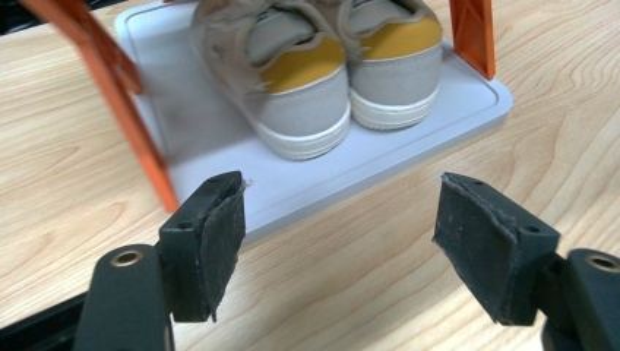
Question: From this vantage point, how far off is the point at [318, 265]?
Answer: 17.4 centimeters.

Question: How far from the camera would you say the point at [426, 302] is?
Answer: 16.3 centimeters.

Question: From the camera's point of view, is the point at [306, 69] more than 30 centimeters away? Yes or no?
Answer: No.

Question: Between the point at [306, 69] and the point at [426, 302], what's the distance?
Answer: 13.4 centimeters.

